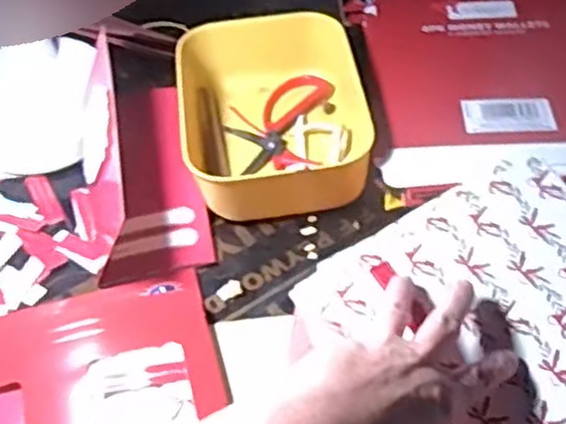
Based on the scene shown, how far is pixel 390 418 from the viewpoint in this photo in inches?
12.36

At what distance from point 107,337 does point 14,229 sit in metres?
0.145

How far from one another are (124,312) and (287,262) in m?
0.118

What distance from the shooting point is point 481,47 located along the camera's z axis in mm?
633

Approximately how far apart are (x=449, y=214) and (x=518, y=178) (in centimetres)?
5.5

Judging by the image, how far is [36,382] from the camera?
462 millimetres

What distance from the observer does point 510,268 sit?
1.474ft

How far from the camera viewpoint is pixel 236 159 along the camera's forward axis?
0.612m

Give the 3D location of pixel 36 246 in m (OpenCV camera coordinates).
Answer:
(-0.179, 0.028, 0.567)

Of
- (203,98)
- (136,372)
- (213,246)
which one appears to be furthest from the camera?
(203,98)

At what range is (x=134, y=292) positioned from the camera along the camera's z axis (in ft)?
1.701

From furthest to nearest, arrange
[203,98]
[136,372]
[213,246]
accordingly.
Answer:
1. [203,98]
2. [213,246]
3. [136,372]

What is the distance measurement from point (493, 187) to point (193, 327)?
220mm

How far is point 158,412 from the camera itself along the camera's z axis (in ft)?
1.451

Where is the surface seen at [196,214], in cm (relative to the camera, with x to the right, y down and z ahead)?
(-6.2, 0.4, 56.2)

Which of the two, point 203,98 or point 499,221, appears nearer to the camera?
point 499,221

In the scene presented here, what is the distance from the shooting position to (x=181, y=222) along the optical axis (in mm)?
557

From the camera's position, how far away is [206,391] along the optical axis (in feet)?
1.474

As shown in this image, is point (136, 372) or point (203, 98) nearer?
point (136, 372)

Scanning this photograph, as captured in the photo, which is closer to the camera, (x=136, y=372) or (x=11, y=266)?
(x=136, y=372)

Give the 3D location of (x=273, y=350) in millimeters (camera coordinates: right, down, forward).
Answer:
(-5, 91, 477)

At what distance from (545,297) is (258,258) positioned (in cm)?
20.9

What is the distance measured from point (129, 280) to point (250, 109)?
0.199 meters
